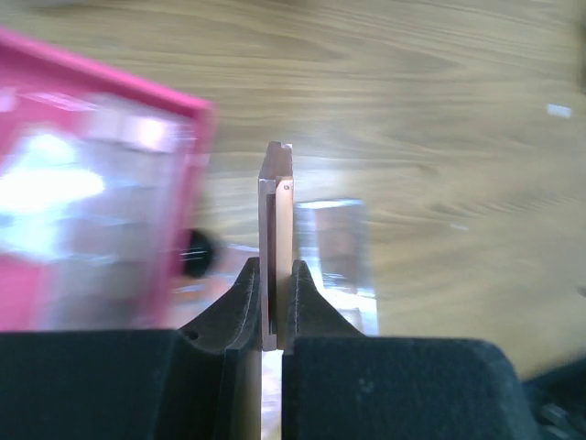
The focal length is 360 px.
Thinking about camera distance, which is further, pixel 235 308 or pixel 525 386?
pixel 525 386

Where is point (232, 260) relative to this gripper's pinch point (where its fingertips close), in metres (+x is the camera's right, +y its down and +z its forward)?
(-0.036, 0.006, 0.093)

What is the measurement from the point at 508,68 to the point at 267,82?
28.9cm

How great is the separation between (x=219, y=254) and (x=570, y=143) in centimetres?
44.7

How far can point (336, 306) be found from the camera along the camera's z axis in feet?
0.893

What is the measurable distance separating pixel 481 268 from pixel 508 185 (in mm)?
97

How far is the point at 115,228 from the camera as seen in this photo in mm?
200

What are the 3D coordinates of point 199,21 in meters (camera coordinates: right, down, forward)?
(-0.066, -0.140, 0.245)

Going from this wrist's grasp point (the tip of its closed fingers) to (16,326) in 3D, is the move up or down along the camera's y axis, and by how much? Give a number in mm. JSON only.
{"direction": "down", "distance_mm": 36}

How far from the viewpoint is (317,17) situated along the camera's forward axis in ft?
0.938

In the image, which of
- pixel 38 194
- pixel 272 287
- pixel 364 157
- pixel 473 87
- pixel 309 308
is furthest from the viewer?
pixel 473 87

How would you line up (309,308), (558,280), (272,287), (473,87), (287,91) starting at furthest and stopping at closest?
(558,280)
(473,87)
(287,91)
(272,287)
(309,308)

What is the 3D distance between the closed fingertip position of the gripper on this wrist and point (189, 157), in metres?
0.104

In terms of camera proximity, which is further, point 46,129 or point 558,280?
point 558,280

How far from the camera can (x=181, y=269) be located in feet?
0.723

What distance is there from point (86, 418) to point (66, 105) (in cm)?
20.8

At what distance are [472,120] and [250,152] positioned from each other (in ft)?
0.785

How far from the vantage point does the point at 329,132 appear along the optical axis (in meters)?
0.286

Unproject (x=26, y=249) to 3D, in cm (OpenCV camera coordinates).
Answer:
(-13.6, 1.3, 17.9)

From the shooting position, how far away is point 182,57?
0.786ft

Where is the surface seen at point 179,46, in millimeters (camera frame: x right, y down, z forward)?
(-78, -120, 239)

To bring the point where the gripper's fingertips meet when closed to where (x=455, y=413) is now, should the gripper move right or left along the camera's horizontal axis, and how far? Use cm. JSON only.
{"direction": "right", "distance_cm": 1.9}

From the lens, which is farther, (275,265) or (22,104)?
(22,104)

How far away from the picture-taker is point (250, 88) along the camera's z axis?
0.850ft

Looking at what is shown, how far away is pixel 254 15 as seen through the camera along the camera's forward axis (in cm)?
26.3

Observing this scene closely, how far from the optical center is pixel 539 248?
0.396m

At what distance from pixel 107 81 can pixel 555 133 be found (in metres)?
0.469
